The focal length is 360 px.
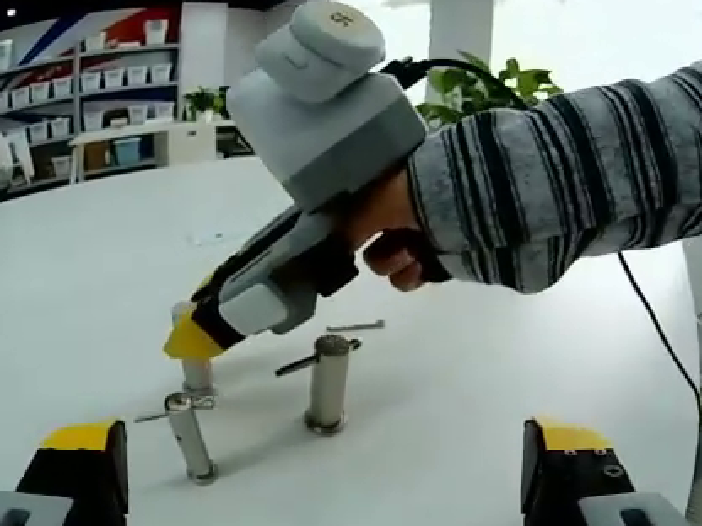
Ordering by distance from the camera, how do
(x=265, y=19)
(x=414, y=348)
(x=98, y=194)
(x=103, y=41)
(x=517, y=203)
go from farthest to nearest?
(x=265, y=19)
(x=103, y=41)
(x=98, y=194)
(x=414, y=348)
(x=517, y=203)

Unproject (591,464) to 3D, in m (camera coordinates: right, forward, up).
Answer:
(0.067, 0.069, -0.053)

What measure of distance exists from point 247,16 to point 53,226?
567.5 cm

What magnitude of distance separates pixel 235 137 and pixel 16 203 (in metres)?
3.366

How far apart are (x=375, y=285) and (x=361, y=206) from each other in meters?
0.238

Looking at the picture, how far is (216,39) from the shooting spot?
4.320 m

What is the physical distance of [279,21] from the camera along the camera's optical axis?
14.881 ft

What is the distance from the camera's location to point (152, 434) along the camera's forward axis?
0.585 ft

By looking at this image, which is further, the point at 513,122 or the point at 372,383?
the point at 372,383

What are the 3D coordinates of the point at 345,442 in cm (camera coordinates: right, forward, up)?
(-0.2, 19.8, -10.9)

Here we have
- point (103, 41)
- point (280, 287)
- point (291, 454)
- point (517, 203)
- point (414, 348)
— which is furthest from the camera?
point (103, 41)

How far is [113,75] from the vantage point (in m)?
3.444

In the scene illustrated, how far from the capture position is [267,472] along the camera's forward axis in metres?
0.171

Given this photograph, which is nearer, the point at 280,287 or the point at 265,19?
the point at 280,287

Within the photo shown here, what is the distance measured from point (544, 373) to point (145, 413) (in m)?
0.309

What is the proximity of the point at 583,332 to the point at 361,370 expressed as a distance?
253mm

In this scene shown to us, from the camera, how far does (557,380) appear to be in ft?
0.846

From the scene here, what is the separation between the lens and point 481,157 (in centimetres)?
13.1

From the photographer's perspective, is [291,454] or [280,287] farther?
[291,454]

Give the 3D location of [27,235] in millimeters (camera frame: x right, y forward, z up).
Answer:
(-546, 424, 52)

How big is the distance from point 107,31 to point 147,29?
0.673 meters

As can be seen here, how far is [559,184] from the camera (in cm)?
12.3

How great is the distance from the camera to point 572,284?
1.417ft
